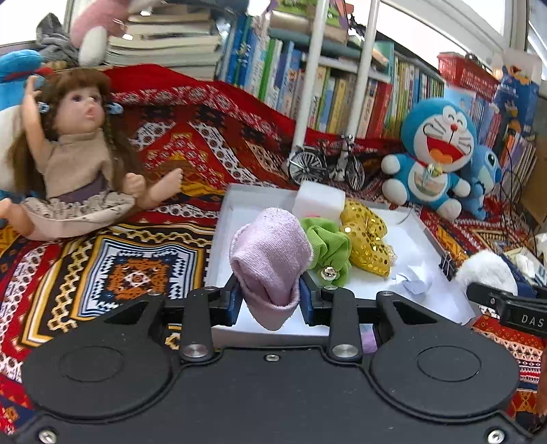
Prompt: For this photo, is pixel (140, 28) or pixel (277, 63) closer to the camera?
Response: Pixel (140, 28)

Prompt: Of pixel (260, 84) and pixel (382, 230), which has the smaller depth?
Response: Pixel (382, 230)

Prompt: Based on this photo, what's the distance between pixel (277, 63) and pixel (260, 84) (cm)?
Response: Approximately 5.3 cm

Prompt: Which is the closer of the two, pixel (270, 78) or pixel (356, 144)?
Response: Pixel (270, 78)

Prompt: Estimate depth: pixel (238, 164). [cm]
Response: Approximately 45.1 cm

